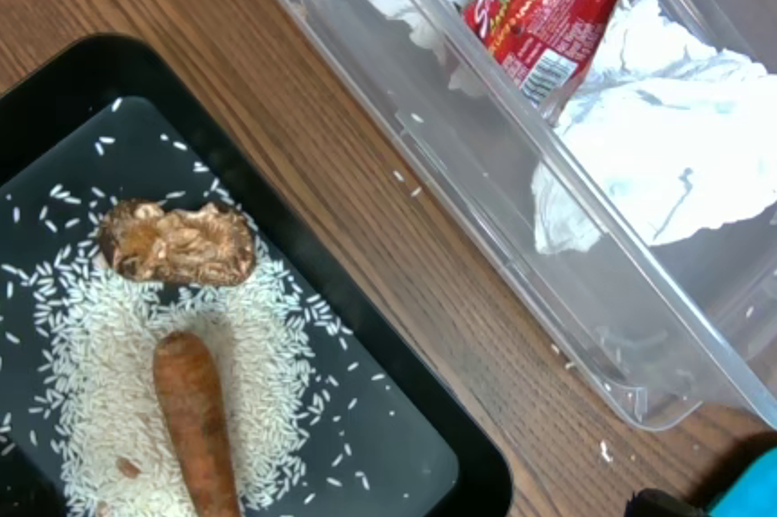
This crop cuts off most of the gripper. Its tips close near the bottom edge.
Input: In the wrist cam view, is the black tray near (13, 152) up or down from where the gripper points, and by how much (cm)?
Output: Up 2.1 cm
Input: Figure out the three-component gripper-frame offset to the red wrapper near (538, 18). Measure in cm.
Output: Right 9.3 cm / up 7.4 cm / forward 24.5 cm
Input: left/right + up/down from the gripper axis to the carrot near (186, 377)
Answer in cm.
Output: Left 6.5 cm / down 6.0 cm
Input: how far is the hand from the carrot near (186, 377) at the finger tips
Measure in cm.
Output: 15.9 cm
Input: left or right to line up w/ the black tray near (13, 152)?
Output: Left
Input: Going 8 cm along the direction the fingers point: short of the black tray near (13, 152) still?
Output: Yes
